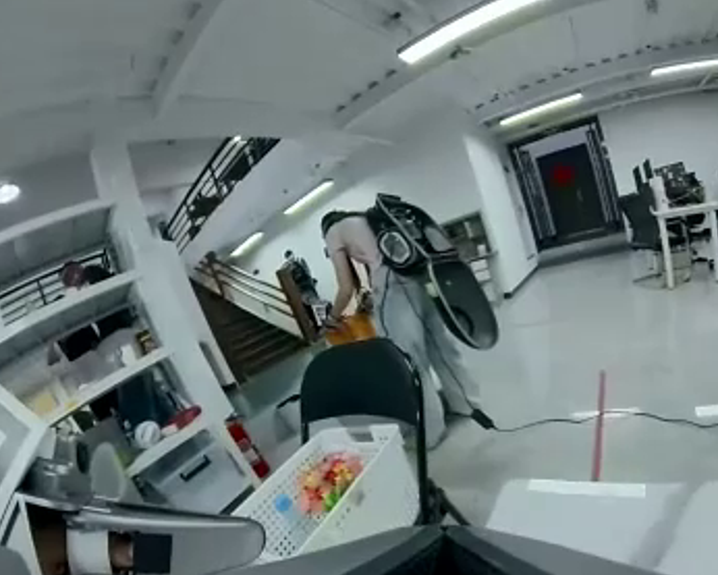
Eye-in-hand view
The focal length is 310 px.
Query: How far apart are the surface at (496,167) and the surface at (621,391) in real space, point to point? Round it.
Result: 4.6 metres
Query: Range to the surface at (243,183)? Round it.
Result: 5.1 metres
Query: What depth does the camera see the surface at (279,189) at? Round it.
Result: 5.7 metres
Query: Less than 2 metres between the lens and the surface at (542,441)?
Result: Yes
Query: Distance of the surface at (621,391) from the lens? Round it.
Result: 1.1 metres
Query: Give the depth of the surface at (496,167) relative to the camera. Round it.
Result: 4.9 metres
